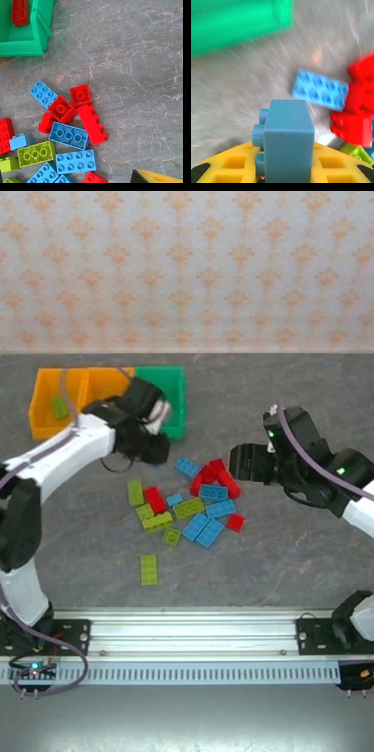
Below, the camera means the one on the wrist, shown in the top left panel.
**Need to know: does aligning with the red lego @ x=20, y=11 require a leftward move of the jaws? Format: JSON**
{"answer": true}

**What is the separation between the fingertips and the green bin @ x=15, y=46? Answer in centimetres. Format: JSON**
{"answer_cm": 31.5}

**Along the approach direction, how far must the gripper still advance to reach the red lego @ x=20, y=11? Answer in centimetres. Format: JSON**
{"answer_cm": 37.7}

